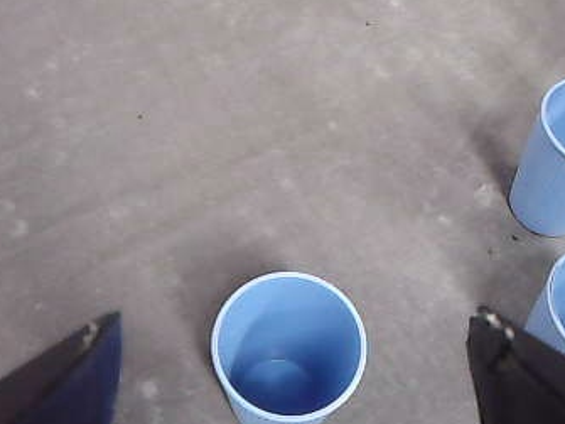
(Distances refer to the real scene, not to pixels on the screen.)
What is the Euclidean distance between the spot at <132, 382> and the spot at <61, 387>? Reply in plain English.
Estimated: 419 mm.

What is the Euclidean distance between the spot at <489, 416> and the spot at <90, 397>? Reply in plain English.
Estimated: 62 mm.

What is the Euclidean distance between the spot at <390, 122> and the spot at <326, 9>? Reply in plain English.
Estimated: 137 mm.

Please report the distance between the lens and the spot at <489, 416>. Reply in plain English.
122 mm from the camera.

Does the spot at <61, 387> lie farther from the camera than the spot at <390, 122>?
no

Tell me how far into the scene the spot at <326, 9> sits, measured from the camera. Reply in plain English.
The camera is 697 mm from the spot at <326, 9>.

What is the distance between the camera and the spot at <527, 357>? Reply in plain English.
Maybe 111 mm.

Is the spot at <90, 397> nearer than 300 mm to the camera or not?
yes

